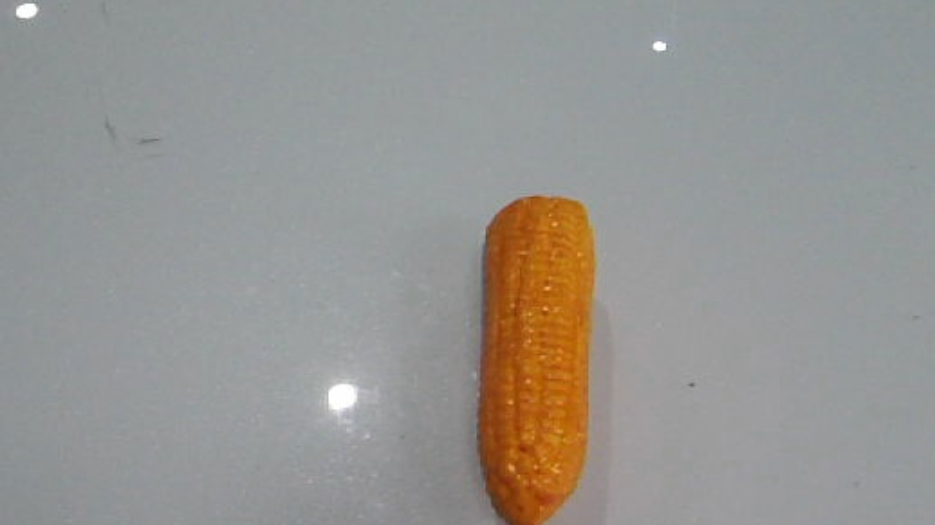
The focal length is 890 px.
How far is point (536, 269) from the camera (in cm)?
32.5
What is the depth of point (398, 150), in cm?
41.8
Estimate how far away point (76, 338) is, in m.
0.36
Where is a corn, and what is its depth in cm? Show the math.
Location: (538, 358)
Edges: (480, 362), (588, 366)
Apparent size = √((588 − 480)² + (366 − 362)²) = 108 px
Actual size ≈ 3.9 cm
Distance from the camera = focal length × actual size ÷ apparent size = 890 × 3.9 ÷ 108 = 32.1 cm
